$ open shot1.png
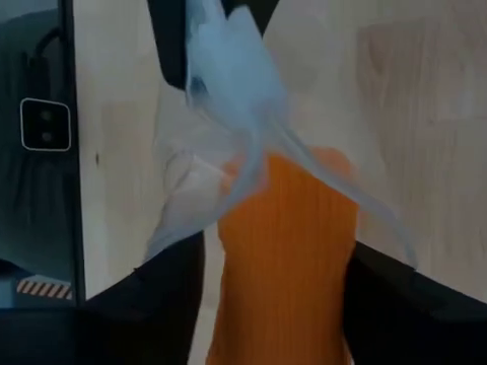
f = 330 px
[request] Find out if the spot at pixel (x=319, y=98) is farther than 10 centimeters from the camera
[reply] Yep.
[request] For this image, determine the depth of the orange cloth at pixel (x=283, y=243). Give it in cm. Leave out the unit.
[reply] 8.3
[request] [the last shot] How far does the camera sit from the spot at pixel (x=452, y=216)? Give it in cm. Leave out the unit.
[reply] 18.4
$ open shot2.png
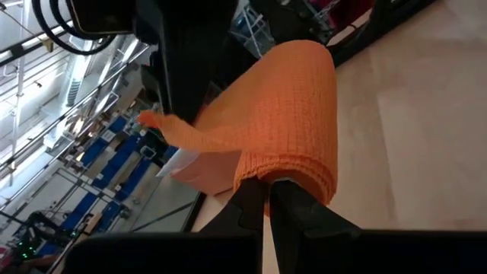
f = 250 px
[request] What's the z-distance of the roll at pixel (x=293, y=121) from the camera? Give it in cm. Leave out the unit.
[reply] 10.7
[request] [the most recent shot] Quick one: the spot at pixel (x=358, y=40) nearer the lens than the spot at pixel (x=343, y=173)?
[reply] Nope.
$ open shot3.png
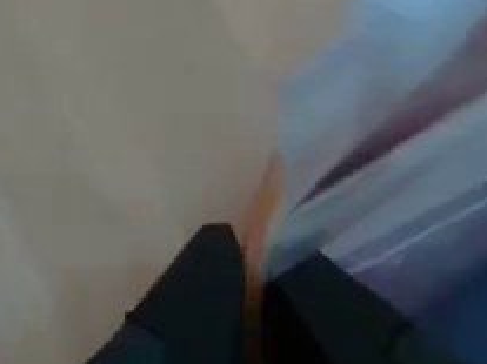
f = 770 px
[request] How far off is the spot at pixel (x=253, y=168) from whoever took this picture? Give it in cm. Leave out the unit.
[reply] 23.8
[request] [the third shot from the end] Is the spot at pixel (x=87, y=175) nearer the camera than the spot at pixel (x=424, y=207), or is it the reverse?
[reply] spot at pixel (x=424, y=207)
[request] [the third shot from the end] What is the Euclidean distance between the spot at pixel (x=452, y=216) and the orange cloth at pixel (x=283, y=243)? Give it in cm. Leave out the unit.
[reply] 14.6
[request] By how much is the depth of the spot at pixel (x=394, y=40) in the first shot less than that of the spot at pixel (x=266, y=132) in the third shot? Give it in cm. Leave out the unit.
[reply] 5.0
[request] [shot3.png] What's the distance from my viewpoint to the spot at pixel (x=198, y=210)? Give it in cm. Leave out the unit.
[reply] 23.0
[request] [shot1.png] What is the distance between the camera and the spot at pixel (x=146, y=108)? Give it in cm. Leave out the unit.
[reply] 27.0
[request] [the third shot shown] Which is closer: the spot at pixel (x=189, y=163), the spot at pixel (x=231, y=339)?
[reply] spot at pixel (x=231, y=339)
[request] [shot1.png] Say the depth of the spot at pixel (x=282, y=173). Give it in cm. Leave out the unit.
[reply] 8.3
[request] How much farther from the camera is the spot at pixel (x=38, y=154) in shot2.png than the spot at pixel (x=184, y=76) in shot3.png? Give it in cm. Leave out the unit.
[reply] 398.5
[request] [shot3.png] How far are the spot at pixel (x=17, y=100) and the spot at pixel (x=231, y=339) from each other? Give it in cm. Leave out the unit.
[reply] 17.1
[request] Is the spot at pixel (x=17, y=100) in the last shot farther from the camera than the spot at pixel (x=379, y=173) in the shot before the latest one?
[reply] Nope.
